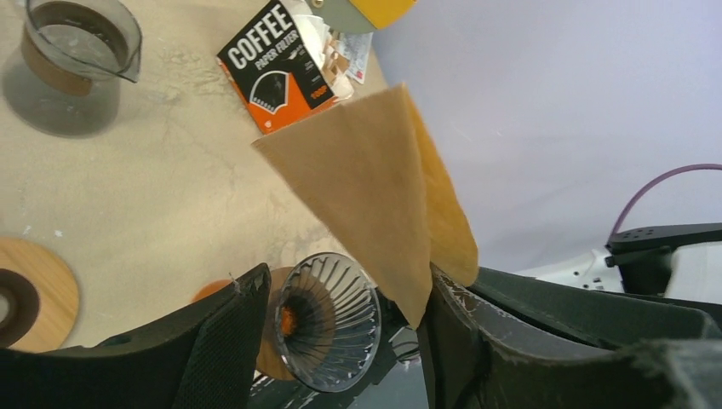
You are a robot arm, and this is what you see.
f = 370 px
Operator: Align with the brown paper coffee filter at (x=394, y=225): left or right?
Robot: right
